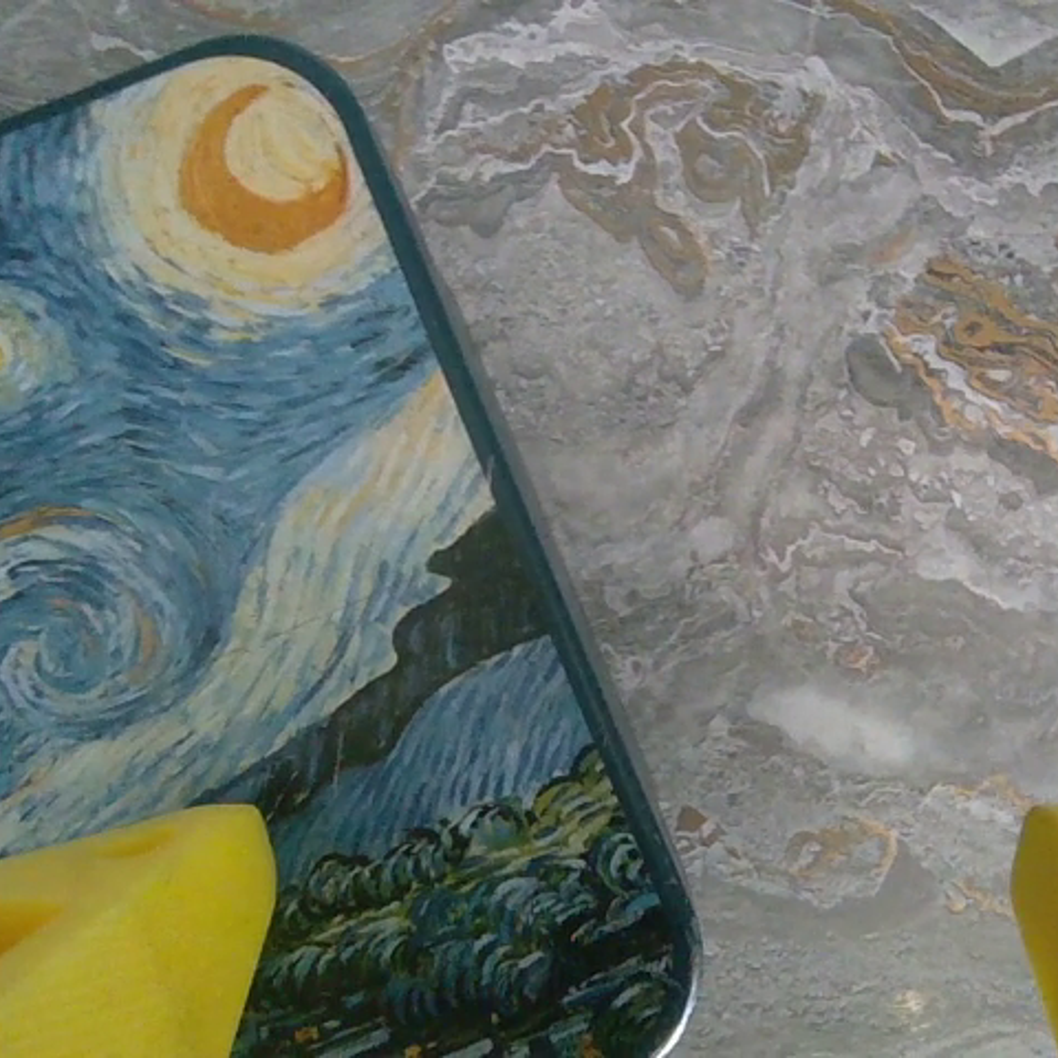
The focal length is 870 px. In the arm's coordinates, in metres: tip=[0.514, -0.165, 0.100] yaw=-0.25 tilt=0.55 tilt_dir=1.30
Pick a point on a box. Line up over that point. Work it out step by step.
Box: at (181, 554)
Going straight down, the gripper lands at: (642, 852)
Error right in the image ≈ -0.052 m
Error up in the image ≈ 0.032 m
Image right, in the arm's axes = (cos(yaw), sin(yaw)) = (cos(-0.25), sin(-0.25)) = (0.969, -0.247)
Image up, in the arm's axes = (-sin(yaw), cos(yaw)) = (0.247, 0.969)
Move = error right · image right + error up · image up = -0.052 · (0.969, -0.247) + 0.032 · (0.247, 0.969) = (-0.042, 0.044) m
Target = tip + move = (0.514, -0.165) + (-0.042, 0.044) = (0.472, -0.121) m
Distance to move = √((-0.042)² + 0.044²) = 0.061 m
Already lined up (within 0.02 m)? 0.061 ≥ 0.02, so no
